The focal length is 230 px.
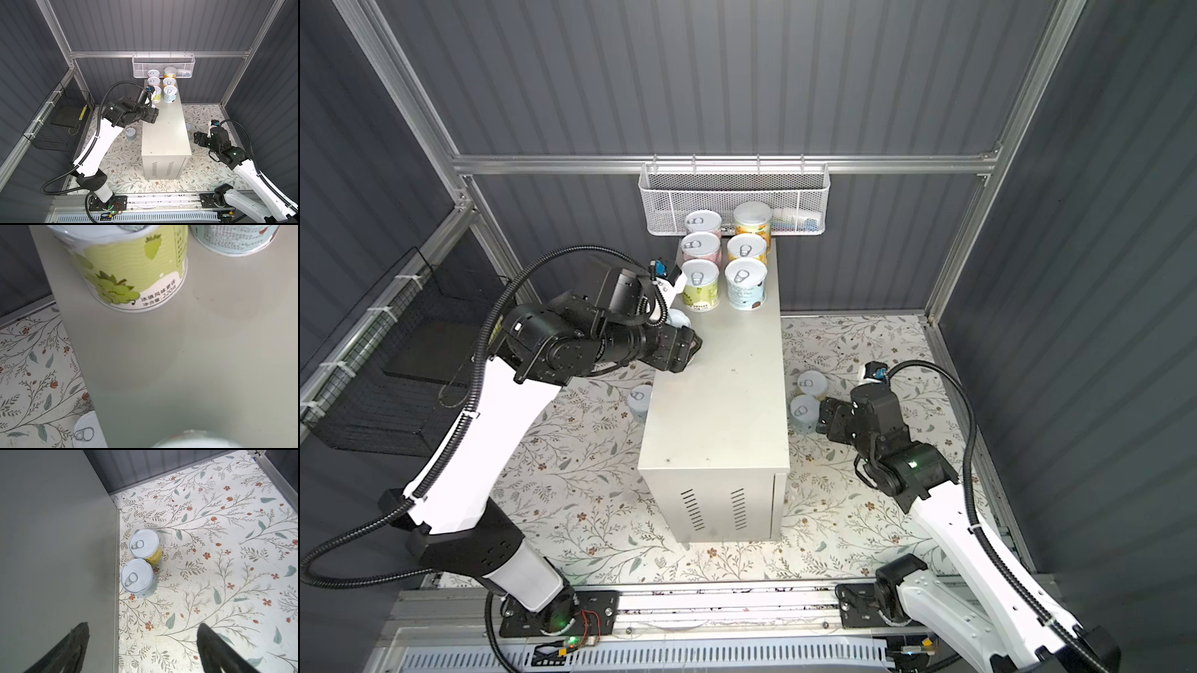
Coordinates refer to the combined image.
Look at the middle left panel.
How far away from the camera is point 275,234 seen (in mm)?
158

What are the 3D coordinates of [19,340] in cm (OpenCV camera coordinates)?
(-28.3, 0.8, 59.3)

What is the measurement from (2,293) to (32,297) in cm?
6.0

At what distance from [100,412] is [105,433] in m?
0.012

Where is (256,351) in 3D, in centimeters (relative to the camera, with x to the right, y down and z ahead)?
(7.0, 0.9, 13.5)

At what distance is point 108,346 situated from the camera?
0.156 metres

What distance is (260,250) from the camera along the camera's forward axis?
0.160 m

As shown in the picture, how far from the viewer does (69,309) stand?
0.171 m

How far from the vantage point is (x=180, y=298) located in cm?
15.9

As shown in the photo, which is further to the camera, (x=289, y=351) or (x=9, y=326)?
(x=9, y=326)

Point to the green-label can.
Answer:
(119, 237)

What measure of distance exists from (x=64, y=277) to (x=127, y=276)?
74mm

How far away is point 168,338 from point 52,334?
489 millimetres

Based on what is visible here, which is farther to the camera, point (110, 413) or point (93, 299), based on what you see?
point (93, 299)

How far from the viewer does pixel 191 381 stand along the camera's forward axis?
137mm

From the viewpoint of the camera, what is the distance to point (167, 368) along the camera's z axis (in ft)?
0.469

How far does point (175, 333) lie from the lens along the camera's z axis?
0.150m
